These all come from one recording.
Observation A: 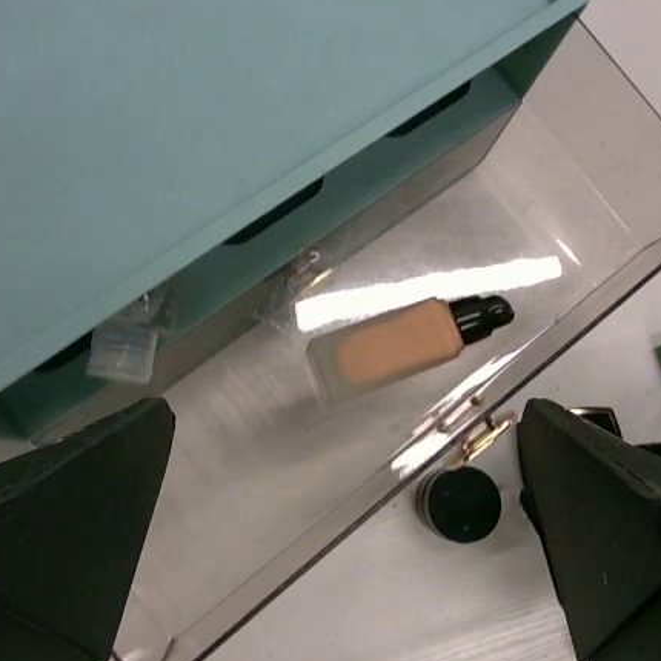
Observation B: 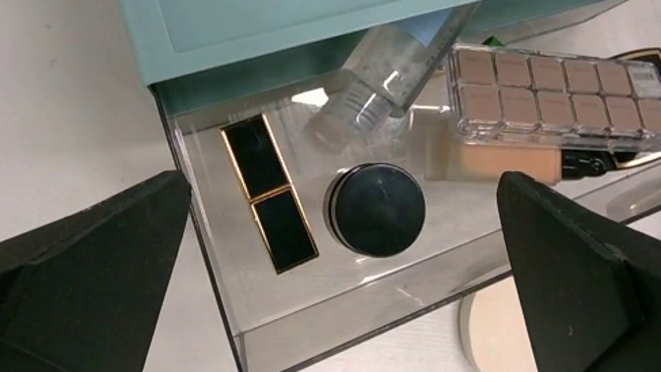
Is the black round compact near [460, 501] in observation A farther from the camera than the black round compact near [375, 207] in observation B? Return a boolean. True
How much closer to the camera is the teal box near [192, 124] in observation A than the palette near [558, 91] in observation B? 1.6 inches.
